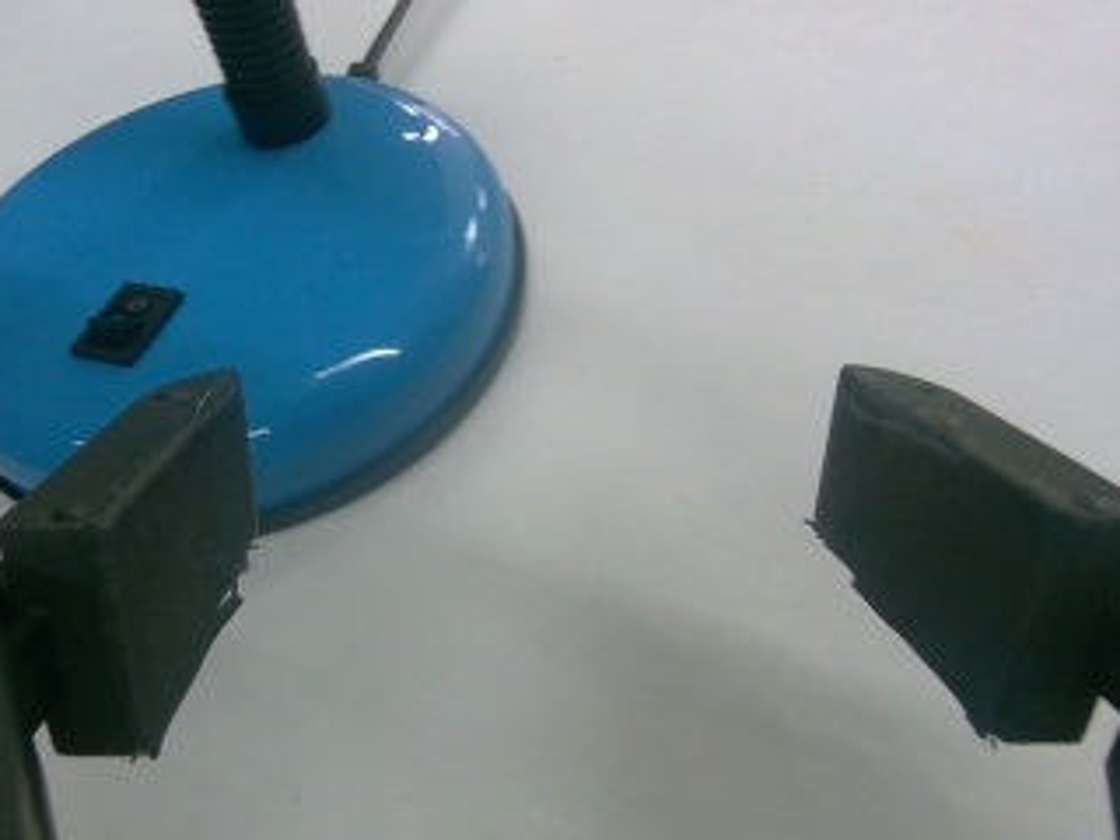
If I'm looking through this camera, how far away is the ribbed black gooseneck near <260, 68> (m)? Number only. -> 0.18
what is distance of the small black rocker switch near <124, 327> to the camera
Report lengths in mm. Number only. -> 158
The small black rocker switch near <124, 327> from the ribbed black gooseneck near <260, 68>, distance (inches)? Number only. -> 3
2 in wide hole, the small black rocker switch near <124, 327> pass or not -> Yes
